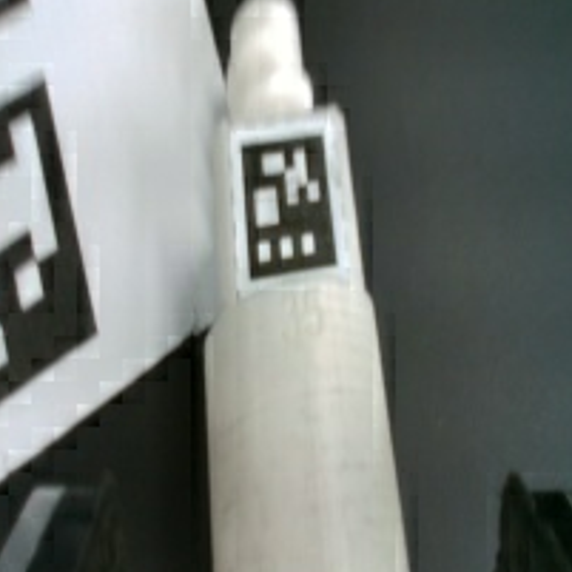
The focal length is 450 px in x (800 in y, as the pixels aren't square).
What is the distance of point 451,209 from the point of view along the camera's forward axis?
0.14m

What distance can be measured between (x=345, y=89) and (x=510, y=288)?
6.1 cm

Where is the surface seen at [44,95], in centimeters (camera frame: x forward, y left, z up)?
(13.2, 7.1, 3.1)

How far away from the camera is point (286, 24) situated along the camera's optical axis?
0.379ft

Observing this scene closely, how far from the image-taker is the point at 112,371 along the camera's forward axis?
0.12 meters

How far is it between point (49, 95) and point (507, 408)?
0.475ft

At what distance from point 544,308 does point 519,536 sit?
0.08 m

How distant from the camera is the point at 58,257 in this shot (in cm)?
12.7

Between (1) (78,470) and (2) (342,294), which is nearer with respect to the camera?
(2) (342,294)

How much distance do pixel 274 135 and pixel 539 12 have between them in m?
0.10

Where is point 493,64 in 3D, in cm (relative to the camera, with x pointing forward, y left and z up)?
(14.6, -6.7, 4.1)

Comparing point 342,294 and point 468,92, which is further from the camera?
point 468,92

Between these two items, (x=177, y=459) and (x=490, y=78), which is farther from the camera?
(x=490, y=78)

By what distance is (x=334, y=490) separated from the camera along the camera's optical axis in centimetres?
8.5

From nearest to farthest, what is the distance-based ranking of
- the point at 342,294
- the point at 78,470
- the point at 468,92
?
the point at 342,294 < the point at 78,470 < the point at 468,92

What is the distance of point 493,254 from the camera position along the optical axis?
139mm

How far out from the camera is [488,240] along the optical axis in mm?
140

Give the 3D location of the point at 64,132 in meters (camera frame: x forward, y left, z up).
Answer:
(0.131, 0.065, 0.025)

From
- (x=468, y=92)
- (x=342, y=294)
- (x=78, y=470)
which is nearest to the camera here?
(x=342, y=294)

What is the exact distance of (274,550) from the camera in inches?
3.28

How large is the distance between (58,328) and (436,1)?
129mm

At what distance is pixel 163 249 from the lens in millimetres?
131
